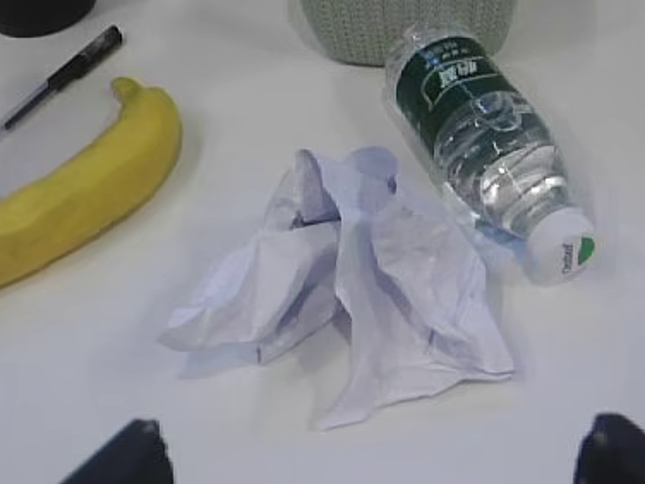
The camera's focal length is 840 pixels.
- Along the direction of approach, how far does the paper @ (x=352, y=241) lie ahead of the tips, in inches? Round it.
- 10 inches
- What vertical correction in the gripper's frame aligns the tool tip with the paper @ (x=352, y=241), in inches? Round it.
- 3 inches down
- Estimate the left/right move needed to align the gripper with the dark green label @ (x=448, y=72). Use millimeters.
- 49 millimeters to the right
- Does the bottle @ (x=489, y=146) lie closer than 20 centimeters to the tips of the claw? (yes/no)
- no
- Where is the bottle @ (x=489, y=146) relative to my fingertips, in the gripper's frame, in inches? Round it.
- 3 inches to the right, 2 inches down and 12 inches forward
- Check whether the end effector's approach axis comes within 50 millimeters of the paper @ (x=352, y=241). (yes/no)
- no
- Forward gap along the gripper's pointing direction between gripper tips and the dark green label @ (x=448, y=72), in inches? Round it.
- 14 inches
